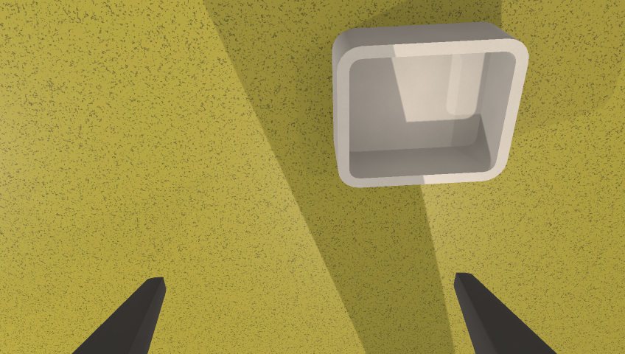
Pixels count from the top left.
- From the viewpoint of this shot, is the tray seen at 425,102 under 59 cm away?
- yep
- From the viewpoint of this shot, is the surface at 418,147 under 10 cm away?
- nope
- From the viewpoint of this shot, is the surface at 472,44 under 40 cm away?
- yep
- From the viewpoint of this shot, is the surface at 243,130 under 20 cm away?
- nope
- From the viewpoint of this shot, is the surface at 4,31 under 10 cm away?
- nope
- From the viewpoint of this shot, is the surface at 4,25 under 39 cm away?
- yep
